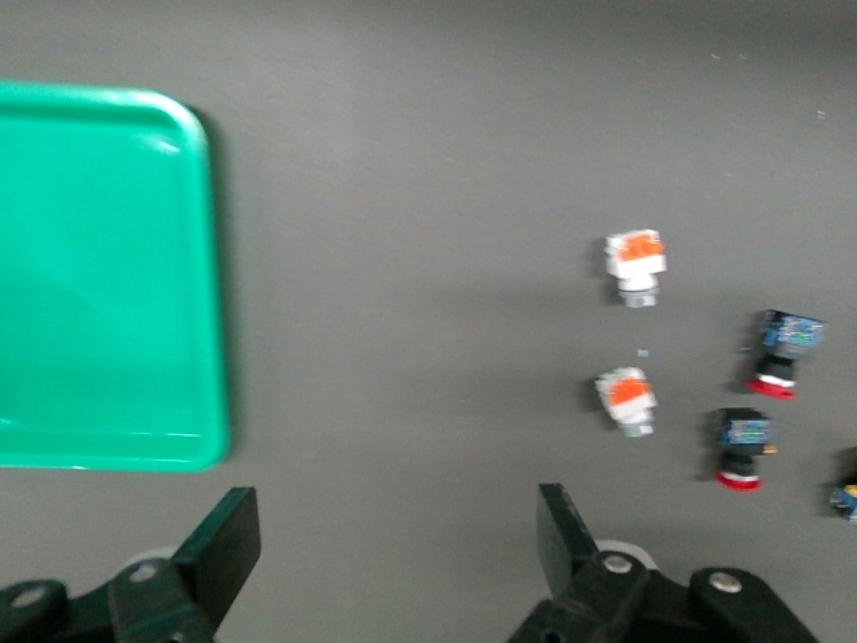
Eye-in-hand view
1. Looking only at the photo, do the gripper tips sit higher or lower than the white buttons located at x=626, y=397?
lower
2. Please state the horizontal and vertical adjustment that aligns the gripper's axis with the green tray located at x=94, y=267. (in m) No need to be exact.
0.29 left, 0.09 up
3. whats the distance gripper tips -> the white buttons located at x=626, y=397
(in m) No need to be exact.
0.36
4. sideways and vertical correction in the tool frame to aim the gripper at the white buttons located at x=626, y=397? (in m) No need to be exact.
0.18 right, 0.03 down
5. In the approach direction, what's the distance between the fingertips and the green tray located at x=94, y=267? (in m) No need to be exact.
0.30
